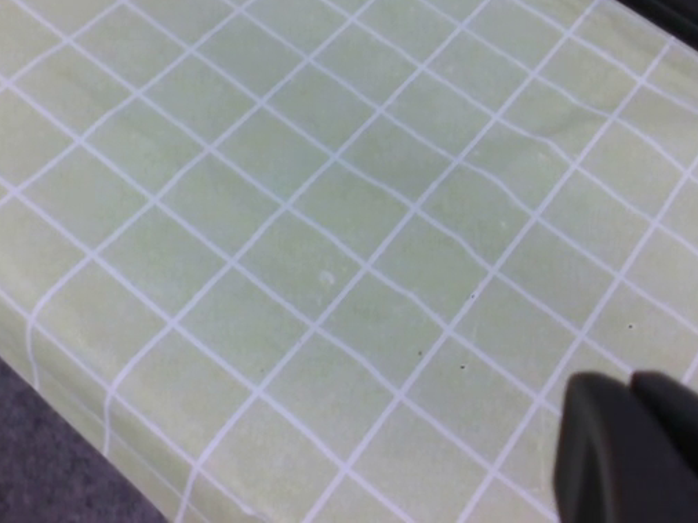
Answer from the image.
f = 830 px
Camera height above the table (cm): 35
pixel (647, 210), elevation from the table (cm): 0
